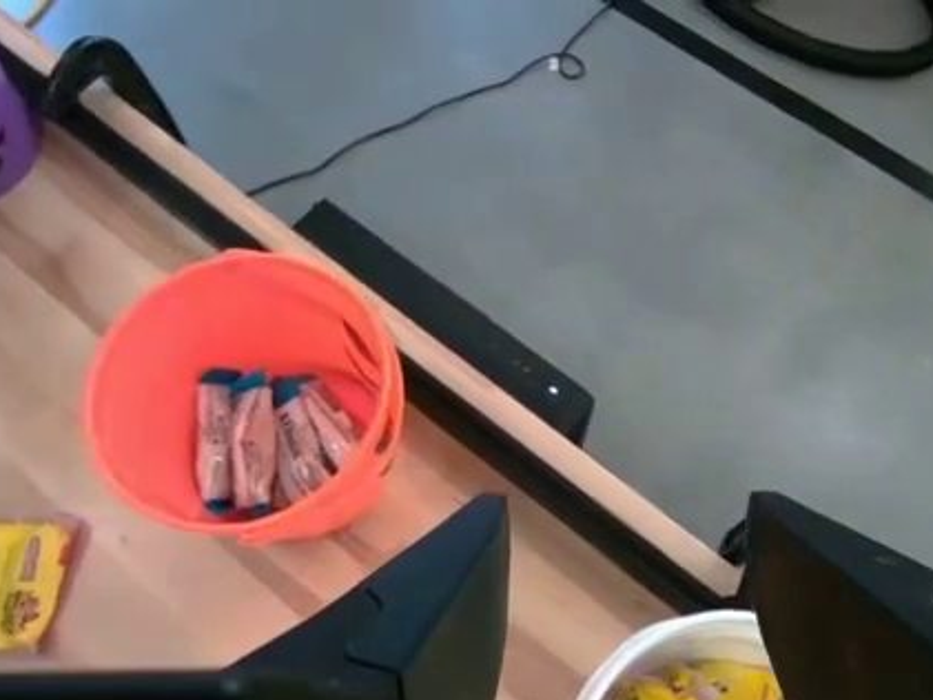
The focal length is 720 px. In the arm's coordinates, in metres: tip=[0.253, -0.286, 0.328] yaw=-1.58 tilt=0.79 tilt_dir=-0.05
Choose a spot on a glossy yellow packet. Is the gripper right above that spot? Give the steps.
Glossy yellow packet: pixel (741, 683)
Spot straight below the gripper: (563, 675)
Error right in the picture ≈ 0.089 m
Error up in the picture ≈ -0.006 m
Picture right, in the arm's axes = (cos(yaw), sin(yaw)) = (cos(-1.58), sin(-1.58)) = (-0.009, -1.000)
Picture up, in the arm's axes = (-sin(yaw), cos(yaw)) = (1.000, -0.009)
Move = error right × picture right + error up × picture up = 0.089 × (-0.009, -1.000) + (-0.006) × (1.000, -0.009) = (-0.007, -0.089) m
Target = tip + move = (0.253, -0.286) + (-0.007, -0.089) = (0.246, -0.375) m
Distance to move = √((-0.007)² + (-0.089)²) = 0.089 m
Lined up (within 0.02 m)? 0.089 ≥ 0.02, so no
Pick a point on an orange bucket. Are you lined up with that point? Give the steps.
Orange bucket: pixel (253, 311)
Spot straight below the gripper: (563, 675)
Error right in the picture ≈ -0.180 m
Error up in the picture ≈ 0.186 m
Picture right, in the arm's axes = (cos(yaw), sin(yaw)) = (cos(-1.58), sin(-1.58)) = (-0.009, -1.000)
Picture up, in the arm's axes = (-sin(yaw), cos(yaw)) = (1.000, -0.009)
Move = error right × picture right + error up × picture up = -0.180 × (-0.009, -1.000) + 0.186 × (1.000, -0.009) = (0.188, 0.178) m
Target = tip + move = (0.253, -0.286) + (0.188, 0.178) = (0.441, -0.108) m
Distance to move = √(0.188² + 0.178²) = 0.259 m
Lined up (within 0.02 m)? 0.259 ≥ 0.02, so no
